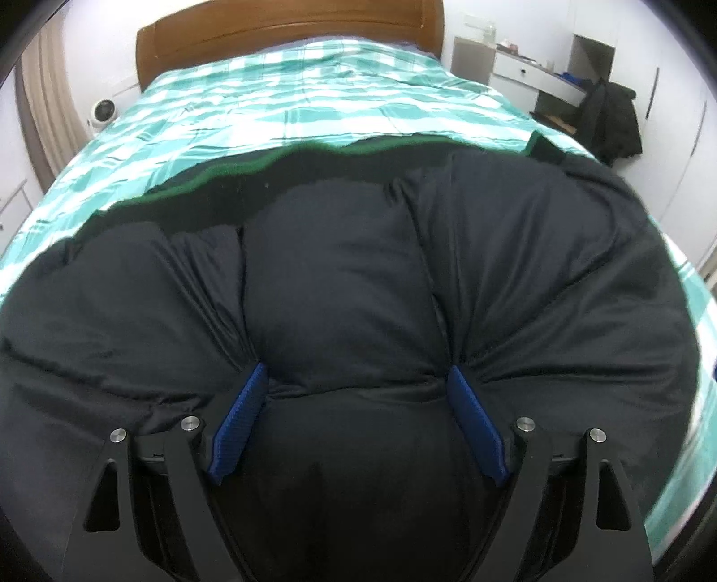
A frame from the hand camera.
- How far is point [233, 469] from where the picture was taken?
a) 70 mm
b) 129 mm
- a) 70 mm
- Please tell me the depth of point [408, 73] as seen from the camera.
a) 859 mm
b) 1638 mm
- a) 859 mm
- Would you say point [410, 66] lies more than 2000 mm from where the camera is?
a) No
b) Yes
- a) No
